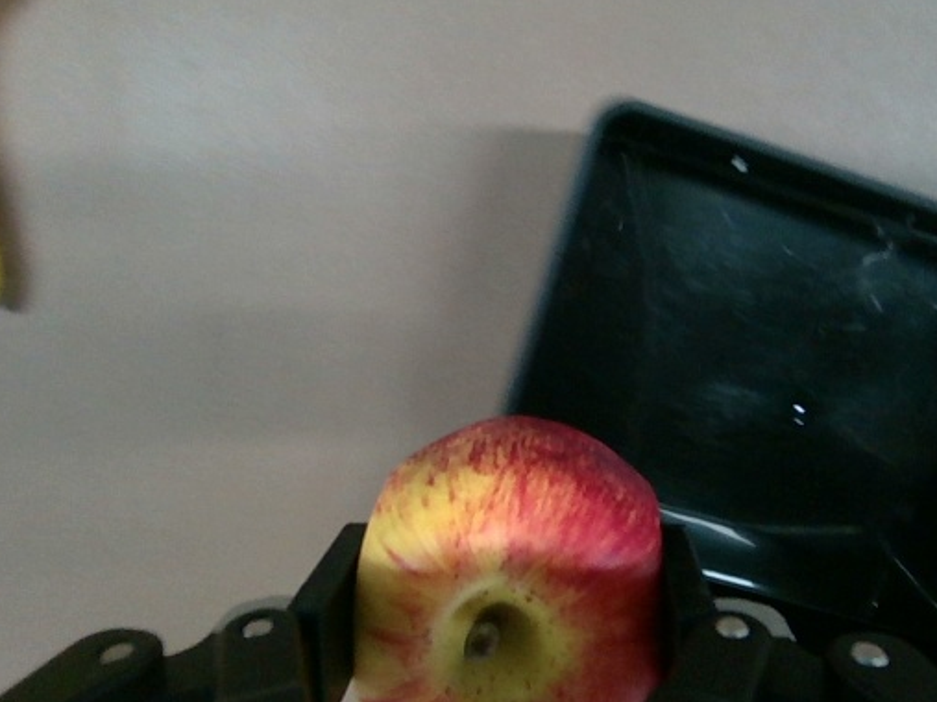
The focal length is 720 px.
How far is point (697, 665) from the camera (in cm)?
10.3
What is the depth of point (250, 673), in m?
0.100
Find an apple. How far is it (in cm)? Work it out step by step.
Location: (509, 582)
Endpoints: (357, 580), (658, 580)
Span in pixels = 658 - 357 = 301 px
Real span ≈ 5.7 cm
Distance from the camera = focal length × real span / span in pixels = 720 × 5.7 / 301 = 13.6 cm
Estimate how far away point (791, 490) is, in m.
0.399
